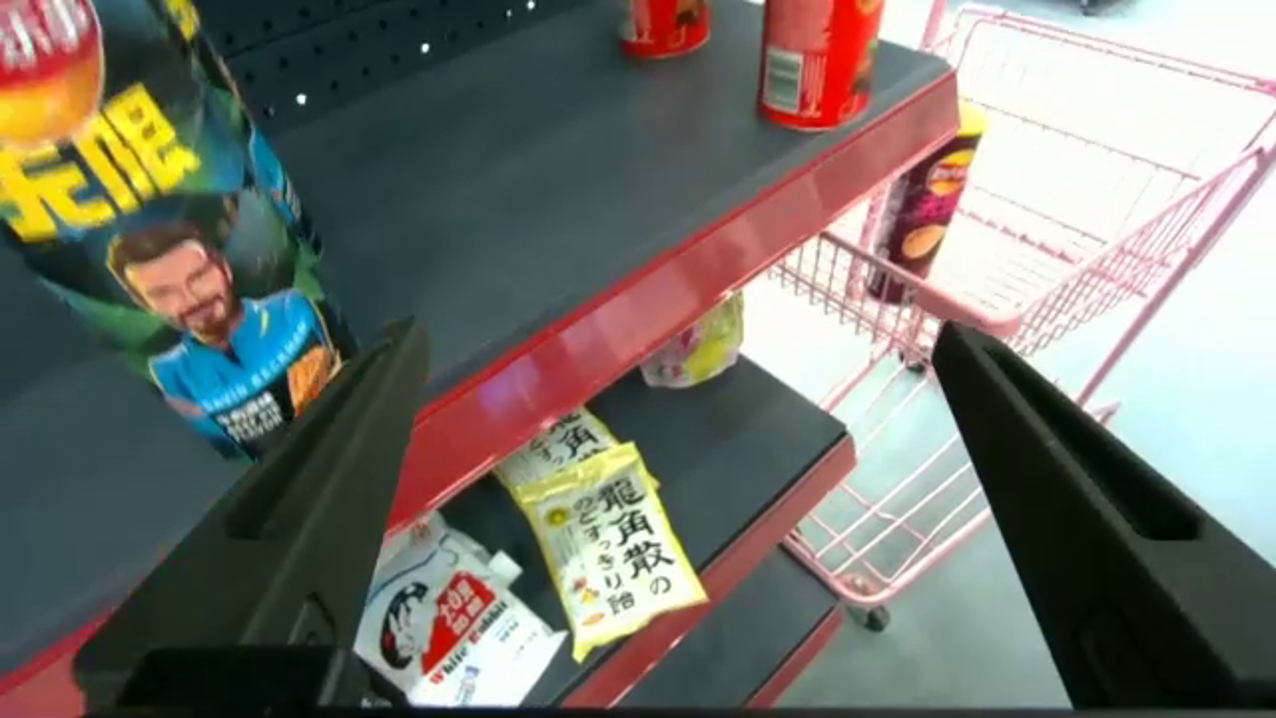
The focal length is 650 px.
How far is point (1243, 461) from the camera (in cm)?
128.6
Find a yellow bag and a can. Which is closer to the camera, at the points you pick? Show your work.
Yellow bag: pixel (623, 571), depth: about 62.5 cm
Can: pixel (818, 30), depth: about 34.1 cm
Compare the depths: 34.1 < 62.5
Answer: can
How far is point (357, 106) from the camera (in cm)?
46.6
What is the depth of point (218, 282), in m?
0.195
